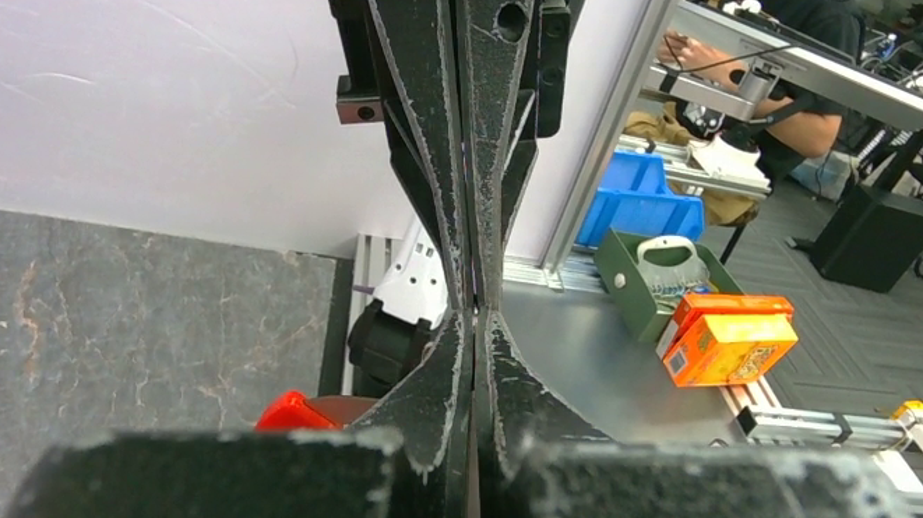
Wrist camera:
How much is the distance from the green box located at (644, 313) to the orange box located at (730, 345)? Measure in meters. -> around 0.126m
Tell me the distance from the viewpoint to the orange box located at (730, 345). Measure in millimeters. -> around 748mm
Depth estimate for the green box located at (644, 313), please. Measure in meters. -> around 0.836m
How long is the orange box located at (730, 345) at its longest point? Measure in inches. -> around 6.0in
